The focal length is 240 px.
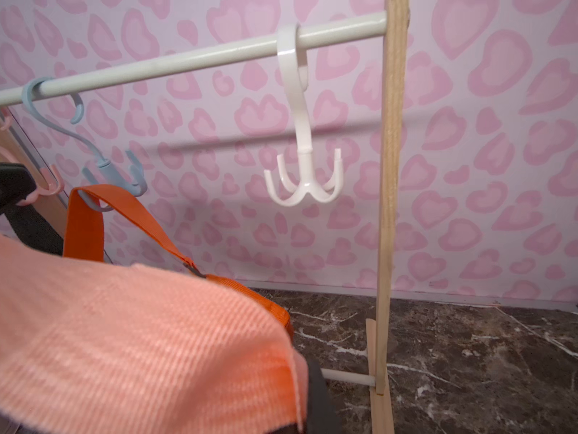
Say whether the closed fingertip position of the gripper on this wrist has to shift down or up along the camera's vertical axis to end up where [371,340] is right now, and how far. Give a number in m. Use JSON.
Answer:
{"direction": "down", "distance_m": 0.163}

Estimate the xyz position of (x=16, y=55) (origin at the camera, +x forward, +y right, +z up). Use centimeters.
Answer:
(49.9, -53.2, 29.5)

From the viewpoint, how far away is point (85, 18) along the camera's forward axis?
43.5cm

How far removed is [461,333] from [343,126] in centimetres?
41.3

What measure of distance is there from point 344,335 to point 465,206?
318 millimetres

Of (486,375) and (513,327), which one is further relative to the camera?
(513,327)

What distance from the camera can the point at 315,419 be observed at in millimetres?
59

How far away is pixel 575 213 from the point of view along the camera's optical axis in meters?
0.38

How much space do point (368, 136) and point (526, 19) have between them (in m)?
0.22

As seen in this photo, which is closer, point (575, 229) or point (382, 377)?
point (382, 377)

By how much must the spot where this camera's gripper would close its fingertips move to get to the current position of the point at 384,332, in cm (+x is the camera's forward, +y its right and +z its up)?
(20.4, 11.1, -8.3)

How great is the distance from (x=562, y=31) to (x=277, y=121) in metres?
0.39

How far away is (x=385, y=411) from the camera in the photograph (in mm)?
354

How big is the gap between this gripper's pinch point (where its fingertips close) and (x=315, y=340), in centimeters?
42.3

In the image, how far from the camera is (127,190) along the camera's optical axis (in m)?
0.30

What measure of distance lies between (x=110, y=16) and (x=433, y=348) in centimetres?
77.4

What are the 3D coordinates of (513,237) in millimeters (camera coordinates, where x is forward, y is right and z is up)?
(426, 411, -34)

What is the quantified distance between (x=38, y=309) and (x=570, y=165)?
579mm

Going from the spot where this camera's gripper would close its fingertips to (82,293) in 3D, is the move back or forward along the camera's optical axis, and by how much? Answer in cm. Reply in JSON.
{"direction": "back", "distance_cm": 1.8}

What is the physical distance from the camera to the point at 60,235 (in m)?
0.32

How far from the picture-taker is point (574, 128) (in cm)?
32.8

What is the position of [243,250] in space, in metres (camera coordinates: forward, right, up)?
(0.616, -0.113, -0.079)

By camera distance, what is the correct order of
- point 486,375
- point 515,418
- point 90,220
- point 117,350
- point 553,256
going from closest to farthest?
1. point 117,350
2. point 90,220
3. point 515,418
4. point 486,375
5. point 553,256

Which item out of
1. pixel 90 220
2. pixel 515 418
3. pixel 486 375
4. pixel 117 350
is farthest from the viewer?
pixel 486 375

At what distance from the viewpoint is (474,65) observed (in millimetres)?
326

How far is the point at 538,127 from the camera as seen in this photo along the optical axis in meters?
0.34
